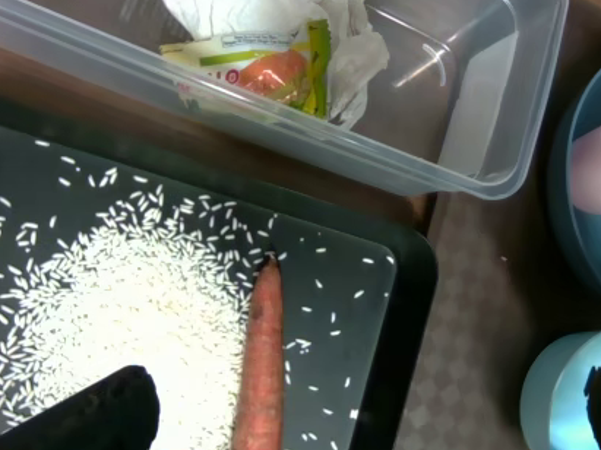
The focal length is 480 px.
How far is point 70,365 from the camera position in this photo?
0.878ft

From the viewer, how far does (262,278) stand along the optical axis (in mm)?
276

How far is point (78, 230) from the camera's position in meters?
0.273

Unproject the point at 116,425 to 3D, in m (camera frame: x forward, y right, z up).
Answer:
(0.089, -0.032, -0.035)

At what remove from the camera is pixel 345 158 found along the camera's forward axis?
9.71 inches

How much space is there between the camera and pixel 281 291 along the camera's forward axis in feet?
0.939

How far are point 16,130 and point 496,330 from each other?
12.20 inches

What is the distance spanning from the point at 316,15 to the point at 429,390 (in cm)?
23.8

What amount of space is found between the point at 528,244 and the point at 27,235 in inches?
12.11

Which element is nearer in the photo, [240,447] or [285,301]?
[240,447]

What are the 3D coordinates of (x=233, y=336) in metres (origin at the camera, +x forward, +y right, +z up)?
(0.280, -0.037, -0.064)

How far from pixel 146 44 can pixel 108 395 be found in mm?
244

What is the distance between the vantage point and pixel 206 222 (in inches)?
11.17

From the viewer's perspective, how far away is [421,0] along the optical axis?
288mm

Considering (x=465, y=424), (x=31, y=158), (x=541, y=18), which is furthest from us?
(x=465, y=424)

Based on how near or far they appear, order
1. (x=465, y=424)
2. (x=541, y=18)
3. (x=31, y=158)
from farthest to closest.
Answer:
(x=465, y=424) > (x=31, y=158) > (x=541, y=18)

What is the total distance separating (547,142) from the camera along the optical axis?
327 mm

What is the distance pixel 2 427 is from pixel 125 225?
116 millimetres

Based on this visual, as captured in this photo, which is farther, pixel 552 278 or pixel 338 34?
pixel 552 278

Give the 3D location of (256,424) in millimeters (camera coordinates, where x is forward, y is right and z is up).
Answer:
(260, -23, -107)

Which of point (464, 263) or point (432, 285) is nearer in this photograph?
point (432, 285)

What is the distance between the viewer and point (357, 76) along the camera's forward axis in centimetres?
25.3

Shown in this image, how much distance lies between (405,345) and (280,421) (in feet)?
0.276
